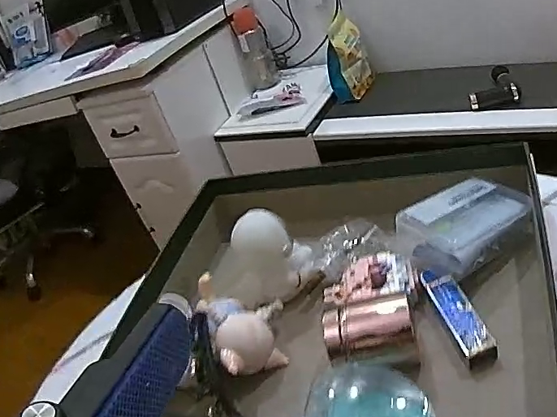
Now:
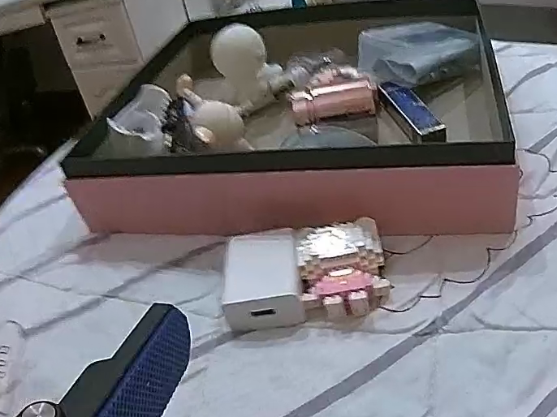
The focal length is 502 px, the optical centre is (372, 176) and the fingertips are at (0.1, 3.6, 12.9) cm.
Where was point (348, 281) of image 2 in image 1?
out of view
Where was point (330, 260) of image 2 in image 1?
out of view
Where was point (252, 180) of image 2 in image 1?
out of view
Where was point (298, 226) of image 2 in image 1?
out of view
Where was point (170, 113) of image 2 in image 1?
[192, 332]
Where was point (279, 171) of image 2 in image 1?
out of view
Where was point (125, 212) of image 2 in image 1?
out of view
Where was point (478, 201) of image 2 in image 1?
out of view
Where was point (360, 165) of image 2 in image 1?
out of view
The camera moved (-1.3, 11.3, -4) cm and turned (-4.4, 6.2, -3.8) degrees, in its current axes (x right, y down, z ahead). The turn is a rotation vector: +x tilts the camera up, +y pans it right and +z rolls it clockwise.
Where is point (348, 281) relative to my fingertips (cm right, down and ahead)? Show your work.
Match in image 1: out of view, so can't triangulate
Depth ≈ 23.9 cm
Right of the camera = (x − centre x) × depth / focal length = (348 − 372) × 23.9 / 502 = -1.1 cm
Down from the camera = (y − centre y) × depth / focal length = (281 − 176) × 23.9 / 502 = 5.0 cm
Offset = (right, down, depth) − fingertips = (-1.1, 5.0, 23.9) − (0.1, 3.6, 12.9) = (-1.2, 1.4, 11.0) cm
Would the fingertips close on that exact spot? no
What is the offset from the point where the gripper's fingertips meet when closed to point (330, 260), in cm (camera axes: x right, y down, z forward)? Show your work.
Match in image 1: out of view, so can't triangulate
Depth ≈ 24.5 cm
Right of the camera = (x − centre x) × depth / focal length = (330 − 372) × 24.5 / 502 = -2.0 cm
Down from the camera = (y − centre y) × depth / focal length = (260 − 176) × 24.5 / 502 = 4.1 cm
Offset = (right, down, depth) − fingertips = (-2.0, 4.1, 24.5) − (0.1, 3.6, 12.9) = (-2.1, 0.5, 11.6) cm
Would the fingertips close on that exact spot? no
